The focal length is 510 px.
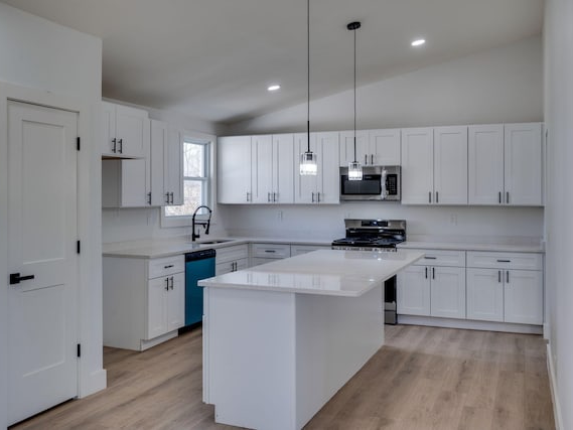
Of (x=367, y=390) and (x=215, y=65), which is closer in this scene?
(x=367, y=390)

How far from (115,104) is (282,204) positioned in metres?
2.75

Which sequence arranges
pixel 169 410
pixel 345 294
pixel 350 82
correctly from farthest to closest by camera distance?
pixel 350 82 > pixel 169 410 > pixel 345 294

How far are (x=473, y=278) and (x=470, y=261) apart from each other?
18 cm

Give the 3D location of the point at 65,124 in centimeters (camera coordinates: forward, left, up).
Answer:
(335, 146, 60)

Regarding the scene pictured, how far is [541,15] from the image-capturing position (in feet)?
16.1

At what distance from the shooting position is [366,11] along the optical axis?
13.3ft

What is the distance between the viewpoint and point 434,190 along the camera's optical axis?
5706 mm

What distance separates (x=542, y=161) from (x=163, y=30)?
3.95 metres

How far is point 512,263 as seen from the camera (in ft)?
17.0

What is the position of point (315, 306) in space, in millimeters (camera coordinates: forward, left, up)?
(3117, -179, -562)

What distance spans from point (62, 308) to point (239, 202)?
3.44 meters

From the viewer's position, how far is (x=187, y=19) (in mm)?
3672

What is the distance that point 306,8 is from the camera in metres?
3.85

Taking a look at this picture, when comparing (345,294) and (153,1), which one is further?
(153,1)

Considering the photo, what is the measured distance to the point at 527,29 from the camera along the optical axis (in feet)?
17.4

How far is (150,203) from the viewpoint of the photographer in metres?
5.11

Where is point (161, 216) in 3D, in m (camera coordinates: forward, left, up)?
(5.68, 1.40, -0.01)

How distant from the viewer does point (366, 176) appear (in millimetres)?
5987

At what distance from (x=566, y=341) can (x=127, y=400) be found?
268cm

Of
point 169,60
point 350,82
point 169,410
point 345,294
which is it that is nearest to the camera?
point 345,294

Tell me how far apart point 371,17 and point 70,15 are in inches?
91.4
